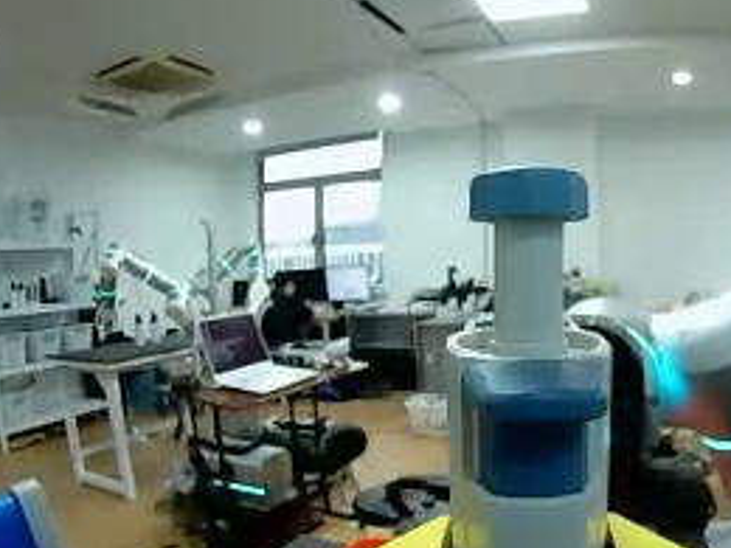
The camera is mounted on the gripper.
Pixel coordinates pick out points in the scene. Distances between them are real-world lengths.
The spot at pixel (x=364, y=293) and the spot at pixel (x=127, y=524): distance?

3.72 metres

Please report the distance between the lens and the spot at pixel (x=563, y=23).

3.35 metres

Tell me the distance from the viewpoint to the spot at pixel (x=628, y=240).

4.87 metres

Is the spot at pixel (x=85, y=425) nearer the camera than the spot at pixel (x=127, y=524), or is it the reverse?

the spot at pixel (x=127, y=524)

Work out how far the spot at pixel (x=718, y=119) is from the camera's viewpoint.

4.50 metres

